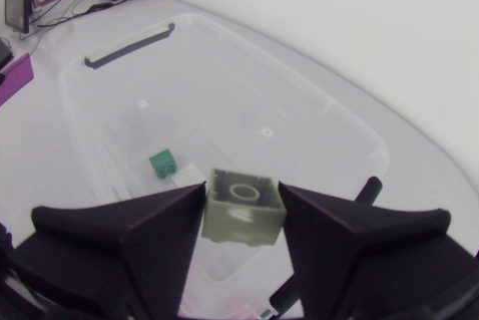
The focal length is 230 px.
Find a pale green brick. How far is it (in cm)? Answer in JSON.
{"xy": [245, 206], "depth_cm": 9.8}
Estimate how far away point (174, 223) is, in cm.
7.5
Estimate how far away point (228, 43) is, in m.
0.243
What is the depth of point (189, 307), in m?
0.205
